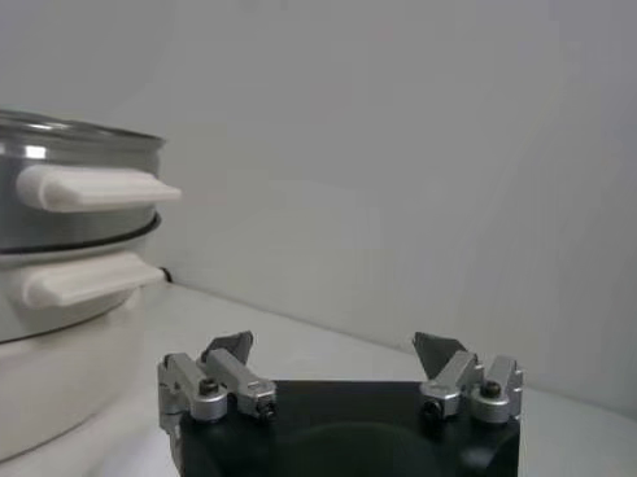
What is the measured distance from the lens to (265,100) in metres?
0.57

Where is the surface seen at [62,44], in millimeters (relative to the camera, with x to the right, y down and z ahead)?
(-400, -303, 657)

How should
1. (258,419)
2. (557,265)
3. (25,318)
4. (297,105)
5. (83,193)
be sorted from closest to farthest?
(258,419), (83,193), (25,318), (557,265), (297,105)

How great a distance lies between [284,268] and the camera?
0.59 metres

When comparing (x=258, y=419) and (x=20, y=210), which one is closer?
(x=258, y=419)

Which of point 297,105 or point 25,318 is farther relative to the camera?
point 297,105

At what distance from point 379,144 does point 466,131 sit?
102mm

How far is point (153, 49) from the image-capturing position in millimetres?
613

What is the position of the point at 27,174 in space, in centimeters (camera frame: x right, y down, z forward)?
(-15.8, -3.5, 22.8)

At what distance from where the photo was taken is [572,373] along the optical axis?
1.639 ft

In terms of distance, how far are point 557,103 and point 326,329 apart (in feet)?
1.26

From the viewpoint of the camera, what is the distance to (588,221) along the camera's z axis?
1.537 feet

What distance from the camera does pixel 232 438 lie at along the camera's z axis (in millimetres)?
130

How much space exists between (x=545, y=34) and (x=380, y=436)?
18.93 inches

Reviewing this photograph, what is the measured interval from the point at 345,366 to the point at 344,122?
29.8 cm

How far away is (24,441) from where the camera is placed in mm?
276

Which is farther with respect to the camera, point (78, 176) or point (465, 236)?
point (465, 236)

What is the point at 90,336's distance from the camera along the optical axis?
302 millimetres

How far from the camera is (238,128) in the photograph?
589mm

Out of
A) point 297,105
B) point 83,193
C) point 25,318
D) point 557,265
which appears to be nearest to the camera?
point 83,193

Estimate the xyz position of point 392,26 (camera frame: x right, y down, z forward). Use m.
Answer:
(0.088, -0.252, 0.504)

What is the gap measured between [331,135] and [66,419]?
41.0 cm

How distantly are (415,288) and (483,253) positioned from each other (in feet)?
0.30
